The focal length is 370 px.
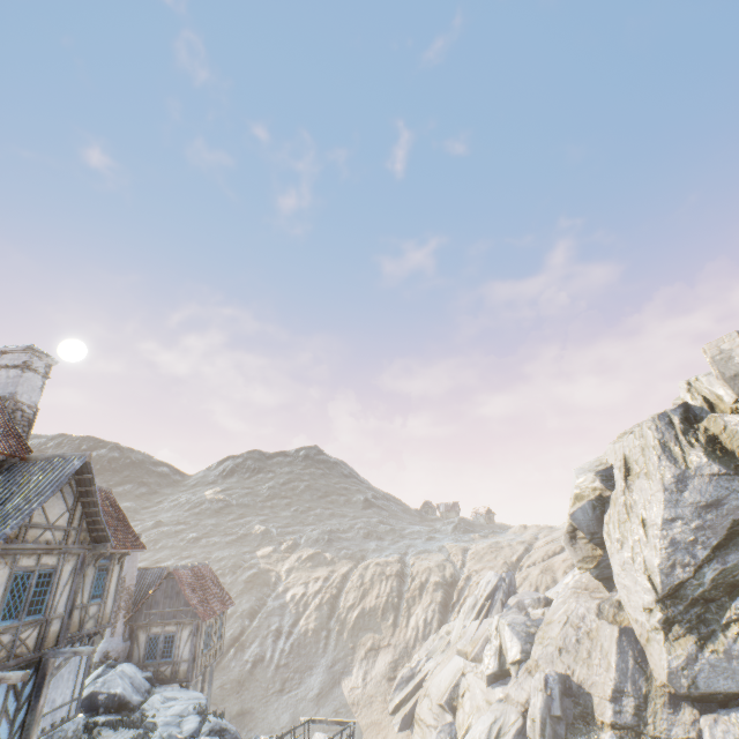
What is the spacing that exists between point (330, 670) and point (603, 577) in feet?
103

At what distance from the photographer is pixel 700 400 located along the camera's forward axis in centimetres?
2278

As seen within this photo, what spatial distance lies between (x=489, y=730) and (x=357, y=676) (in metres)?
20.2

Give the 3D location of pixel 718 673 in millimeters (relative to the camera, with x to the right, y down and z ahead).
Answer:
(16528, 14397, 17484)

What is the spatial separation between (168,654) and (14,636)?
48.4ft

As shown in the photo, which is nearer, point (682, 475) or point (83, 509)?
point (83, 509)

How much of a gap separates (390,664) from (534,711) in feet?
72.6

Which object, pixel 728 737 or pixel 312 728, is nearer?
pixel 728 737

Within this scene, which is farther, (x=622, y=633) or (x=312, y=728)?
(x=312, y=728)

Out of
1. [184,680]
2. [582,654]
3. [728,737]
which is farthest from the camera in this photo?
[582,654]

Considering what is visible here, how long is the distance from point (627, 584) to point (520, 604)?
14.4 metres

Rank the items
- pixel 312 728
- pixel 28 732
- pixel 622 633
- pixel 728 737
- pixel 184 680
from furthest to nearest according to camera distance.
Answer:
pixel 312 728
pixel 622 633
pixel 184 680
pixel 728 737
pixel 28 732

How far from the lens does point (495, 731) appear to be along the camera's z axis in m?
24.6

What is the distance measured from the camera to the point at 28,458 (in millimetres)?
12977

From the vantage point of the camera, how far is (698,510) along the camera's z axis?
1936 cm

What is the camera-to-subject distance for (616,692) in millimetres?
21312

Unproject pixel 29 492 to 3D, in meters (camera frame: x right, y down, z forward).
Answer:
(-10.64, 3.85, 11.56)

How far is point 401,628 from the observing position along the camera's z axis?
151ft

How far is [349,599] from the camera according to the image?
2095 inches

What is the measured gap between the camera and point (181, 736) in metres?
14.6

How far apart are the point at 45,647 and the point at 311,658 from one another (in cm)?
4029

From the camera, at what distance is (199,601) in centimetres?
2383

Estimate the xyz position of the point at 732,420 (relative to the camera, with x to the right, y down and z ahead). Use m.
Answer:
(19.43, 2.75, 19.77)
